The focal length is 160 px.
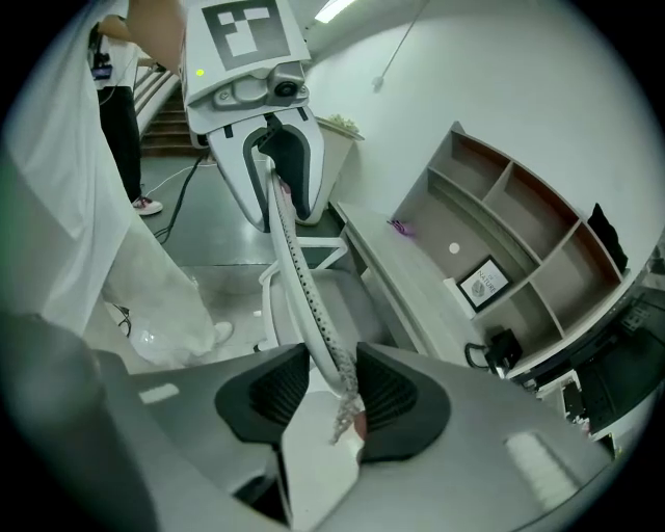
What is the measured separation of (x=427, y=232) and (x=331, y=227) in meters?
0.834

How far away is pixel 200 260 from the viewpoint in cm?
68.8

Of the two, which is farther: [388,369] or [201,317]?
[201,317]

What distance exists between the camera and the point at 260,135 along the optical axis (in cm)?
10.2

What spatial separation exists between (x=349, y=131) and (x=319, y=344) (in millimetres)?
1110

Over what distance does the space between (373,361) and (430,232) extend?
0.839 meters

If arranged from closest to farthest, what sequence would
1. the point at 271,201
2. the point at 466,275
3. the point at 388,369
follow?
1. the point at 388,369
2. the point at 271,201
3. the point at 466,275

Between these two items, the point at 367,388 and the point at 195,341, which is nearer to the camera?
the point at 367,388

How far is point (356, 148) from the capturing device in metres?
1.150

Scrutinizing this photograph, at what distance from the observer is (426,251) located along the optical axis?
2.428 feet

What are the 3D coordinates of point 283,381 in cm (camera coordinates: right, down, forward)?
(-2.8, 6.3, 7.4)

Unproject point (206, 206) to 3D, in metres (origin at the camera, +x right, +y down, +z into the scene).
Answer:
(-0.948, -0.464, 0.943)

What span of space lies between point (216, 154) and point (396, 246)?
0.638 meters

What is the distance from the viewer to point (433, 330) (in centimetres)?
36.7

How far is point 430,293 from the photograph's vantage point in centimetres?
48.6

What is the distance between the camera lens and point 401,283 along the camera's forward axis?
45.7cm

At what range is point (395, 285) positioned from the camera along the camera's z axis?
437 mm

